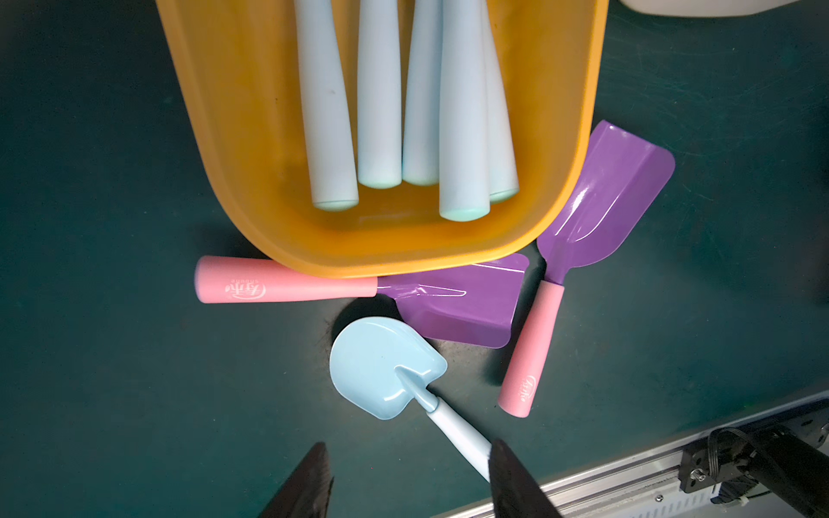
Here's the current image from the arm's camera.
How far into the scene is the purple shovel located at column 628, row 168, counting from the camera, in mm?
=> It's roughly 195 mm from the lens.
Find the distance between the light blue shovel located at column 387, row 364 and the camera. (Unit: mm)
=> Around 220 mm.
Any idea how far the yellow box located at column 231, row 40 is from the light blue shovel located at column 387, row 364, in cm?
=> Roughly 19.7 cm.
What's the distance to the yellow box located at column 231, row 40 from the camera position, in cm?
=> The yellow box located at column 231, row 40 sits about 13.3 cm away.
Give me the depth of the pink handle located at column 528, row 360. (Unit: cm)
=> I'd say 23.1 cm.
